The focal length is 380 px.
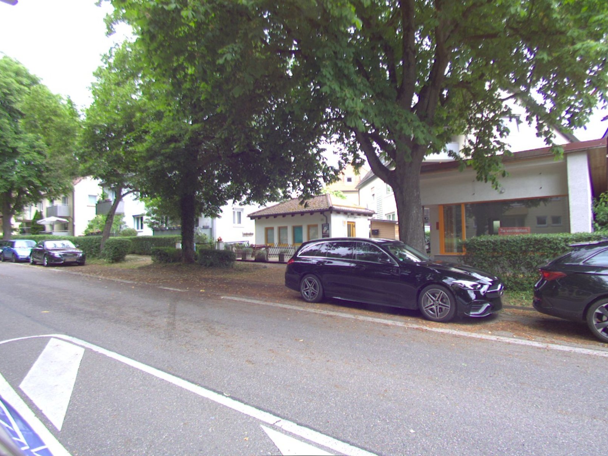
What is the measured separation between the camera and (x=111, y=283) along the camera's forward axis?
41.0 feet

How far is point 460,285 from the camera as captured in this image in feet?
20.5

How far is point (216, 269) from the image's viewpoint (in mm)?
15294

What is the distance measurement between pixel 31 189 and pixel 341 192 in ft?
108

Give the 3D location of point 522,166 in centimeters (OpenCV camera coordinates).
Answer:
(734, -201, 1262)

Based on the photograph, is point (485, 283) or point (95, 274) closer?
point (485, 283)

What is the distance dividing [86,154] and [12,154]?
980 inches

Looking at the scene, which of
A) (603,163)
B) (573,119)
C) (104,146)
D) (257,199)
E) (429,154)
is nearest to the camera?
(573,119)

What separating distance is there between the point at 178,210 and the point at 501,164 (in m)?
12.5

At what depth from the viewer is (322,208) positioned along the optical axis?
69.5ft

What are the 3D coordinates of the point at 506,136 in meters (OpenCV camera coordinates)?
(5.01, -2.21, 9.30)

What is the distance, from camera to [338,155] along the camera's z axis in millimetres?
15703

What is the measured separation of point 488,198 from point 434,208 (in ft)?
9.60

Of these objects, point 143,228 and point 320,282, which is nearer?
point 320,282

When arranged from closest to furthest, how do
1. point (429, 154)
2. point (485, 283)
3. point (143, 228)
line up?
1. point (485, 283)
2. point (429, 154)
3. point (143, 228)

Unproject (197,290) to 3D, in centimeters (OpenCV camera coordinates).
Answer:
(-295, 170, 1059)

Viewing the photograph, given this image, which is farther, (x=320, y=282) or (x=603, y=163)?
(x=603, y=163)

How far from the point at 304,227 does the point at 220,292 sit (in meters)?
12.2

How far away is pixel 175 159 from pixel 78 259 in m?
10.7

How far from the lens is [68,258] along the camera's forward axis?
1987 centimetres

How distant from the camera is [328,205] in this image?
20.8 metres

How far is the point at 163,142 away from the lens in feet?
40.4

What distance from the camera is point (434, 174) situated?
47.4 feet
